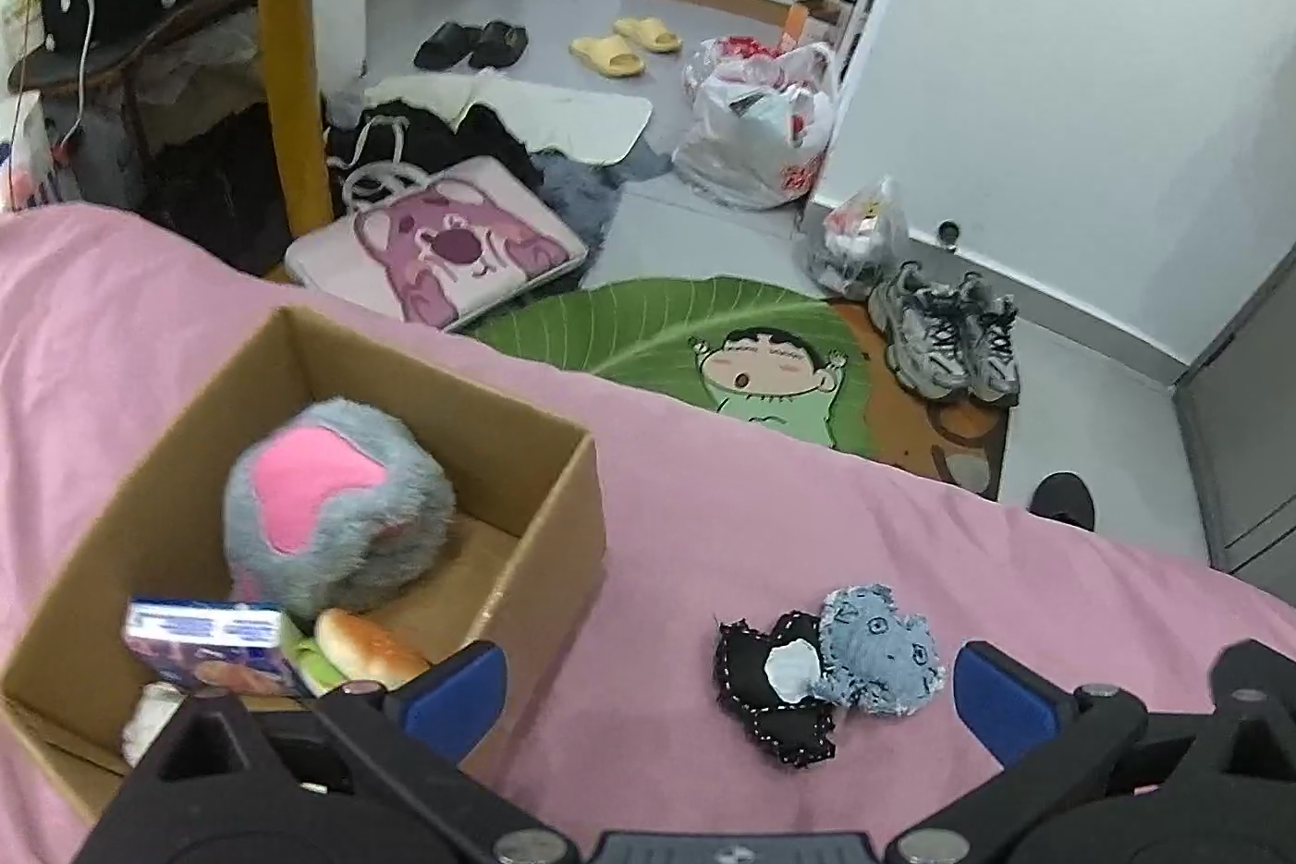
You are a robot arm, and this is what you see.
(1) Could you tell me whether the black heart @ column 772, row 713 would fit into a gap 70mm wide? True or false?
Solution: true
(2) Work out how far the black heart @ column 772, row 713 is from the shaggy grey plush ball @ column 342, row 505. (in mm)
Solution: 186
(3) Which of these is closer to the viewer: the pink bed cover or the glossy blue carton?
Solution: glossy blue carton
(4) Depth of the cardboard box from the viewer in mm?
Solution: 202
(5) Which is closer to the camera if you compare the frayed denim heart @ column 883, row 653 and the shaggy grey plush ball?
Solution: shaggy grey plush ball
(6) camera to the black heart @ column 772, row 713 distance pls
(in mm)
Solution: 275
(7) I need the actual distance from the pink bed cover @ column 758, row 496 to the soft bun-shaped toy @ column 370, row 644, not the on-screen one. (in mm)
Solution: 199
